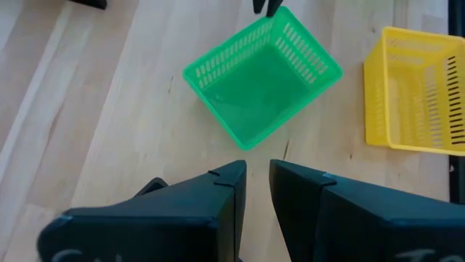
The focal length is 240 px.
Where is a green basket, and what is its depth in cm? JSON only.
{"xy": [260, 76], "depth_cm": 32.5}
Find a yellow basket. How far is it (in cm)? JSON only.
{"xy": [414, 66], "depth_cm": 35.2}
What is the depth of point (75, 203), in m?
0.258
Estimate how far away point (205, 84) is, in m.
0.300
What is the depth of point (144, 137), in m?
0.286
